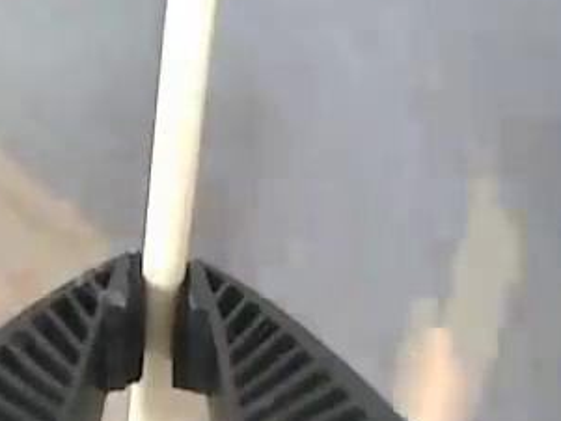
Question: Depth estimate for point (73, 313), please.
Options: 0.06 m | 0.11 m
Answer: 0.11 m

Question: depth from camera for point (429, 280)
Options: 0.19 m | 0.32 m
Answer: 0.32 m

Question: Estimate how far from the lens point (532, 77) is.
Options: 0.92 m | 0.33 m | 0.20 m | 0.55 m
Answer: 0.33 m

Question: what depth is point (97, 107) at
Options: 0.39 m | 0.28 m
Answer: 0.39 m

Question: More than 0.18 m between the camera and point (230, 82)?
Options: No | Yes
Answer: Yes

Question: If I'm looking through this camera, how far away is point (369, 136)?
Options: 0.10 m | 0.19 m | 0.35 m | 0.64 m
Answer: 0.35 m

